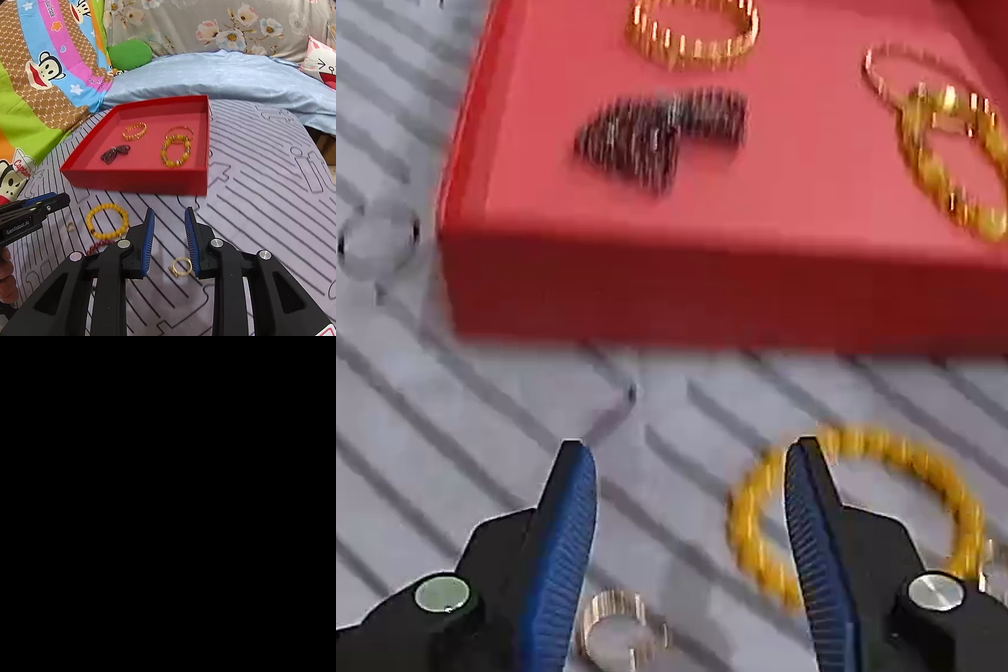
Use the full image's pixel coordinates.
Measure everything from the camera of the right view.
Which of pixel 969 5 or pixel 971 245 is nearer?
pixel 971 245

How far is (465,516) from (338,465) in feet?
0.114

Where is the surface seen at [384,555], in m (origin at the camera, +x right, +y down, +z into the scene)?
(-0.067, 0.052, 0.153)

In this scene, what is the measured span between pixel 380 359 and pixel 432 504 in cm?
4.3

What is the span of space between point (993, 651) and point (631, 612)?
10.4cm

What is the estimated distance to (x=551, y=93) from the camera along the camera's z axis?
0.246 m

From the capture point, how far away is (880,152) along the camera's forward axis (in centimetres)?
25.7

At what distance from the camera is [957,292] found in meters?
0.173

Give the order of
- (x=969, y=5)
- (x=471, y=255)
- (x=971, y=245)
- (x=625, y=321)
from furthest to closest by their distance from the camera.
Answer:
(x=969, y=5)
(x=971, y=245)
(x=625, y=321)
(x=471, y=255)

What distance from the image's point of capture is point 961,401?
0.201 meters

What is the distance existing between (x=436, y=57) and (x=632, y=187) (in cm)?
10.4

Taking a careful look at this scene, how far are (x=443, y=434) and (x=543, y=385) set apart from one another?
2.9cm

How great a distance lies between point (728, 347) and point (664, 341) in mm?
18

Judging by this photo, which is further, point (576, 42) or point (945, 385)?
point (576, 42)

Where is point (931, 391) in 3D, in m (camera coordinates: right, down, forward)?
(0.077, 0.017, 0.202)

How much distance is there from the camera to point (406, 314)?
0.189m

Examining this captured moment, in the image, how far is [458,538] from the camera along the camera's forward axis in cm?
15.9

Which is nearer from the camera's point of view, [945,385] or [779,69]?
[945,385]

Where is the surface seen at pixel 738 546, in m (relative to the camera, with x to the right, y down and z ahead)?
(0.016, 0.051, 0.167)

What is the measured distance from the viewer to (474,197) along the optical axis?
0.606ft

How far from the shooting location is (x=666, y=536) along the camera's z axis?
0.168 meters

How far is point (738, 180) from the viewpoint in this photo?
23.6 cm

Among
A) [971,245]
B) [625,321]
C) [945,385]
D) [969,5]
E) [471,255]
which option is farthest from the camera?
[969,5]
